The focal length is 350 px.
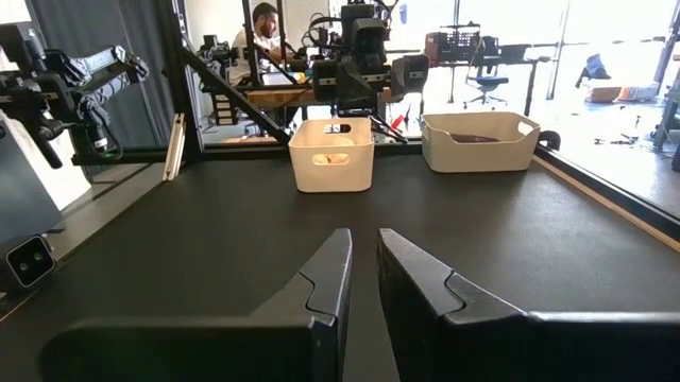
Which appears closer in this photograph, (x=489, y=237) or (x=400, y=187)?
(x=489, y=237)

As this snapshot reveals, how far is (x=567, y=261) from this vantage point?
34.9 centimetres

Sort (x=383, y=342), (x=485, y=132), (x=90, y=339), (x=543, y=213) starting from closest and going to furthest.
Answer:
(x=90, y=339) < (x=383, y=342) < (x=543, y=213) < (x=485, y=132)

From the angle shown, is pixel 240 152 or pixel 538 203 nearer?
pixel 538 203

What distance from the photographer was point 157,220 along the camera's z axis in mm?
492

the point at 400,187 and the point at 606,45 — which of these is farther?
the point at 606,45

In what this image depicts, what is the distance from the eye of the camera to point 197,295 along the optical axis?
0.341 m

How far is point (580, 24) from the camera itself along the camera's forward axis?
9.713ft

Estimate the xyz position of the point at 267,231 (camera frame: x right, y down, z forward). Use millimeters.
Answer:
(-91, 51, 444)

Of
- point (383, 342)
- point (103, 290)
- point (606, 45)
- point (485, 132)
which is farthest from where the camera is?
point (606, 45)

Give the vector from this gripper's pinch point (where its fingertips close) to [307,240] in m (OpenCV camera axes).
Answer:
(-0.047, 0.040, 0.310)

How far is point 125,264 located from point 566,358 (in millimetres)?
455

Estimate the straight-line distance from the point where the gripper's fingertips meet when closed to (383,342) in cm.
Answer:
19.6

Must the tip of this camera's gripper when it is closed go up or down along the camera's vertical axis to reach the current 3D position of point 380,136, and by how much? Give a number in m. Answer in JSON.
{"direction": "up", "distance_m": 0.131}

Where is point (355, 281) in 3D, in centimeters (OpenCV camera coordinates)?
(1.7, 8.9, 34.3)

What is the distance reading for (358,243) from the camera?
16.02 inches

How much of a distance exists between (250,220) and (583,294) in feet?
1.267

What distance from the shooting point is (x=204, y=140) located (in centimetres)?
78.1

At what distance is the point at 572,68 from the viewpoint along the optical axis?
3092mm

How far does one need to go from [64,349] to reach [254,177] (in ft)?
1.977

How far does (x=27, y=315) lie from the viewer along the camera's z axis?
1.071 ft

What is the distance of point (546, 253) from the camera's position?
36.4 cm

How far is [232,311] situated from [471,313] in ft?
0.979

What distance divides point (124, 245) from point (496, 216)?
0.473m

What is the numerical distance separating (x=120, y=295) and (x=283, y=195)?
0.257 m

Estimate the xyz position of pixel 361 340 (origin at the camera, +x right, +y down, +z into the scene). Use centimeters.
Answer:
(1.9, 12.0, 27.8)

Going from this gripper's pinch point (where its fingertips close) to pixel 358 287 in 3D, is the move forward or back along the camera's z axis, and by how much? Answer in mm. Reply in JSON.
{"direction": "forward", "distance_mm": 227}
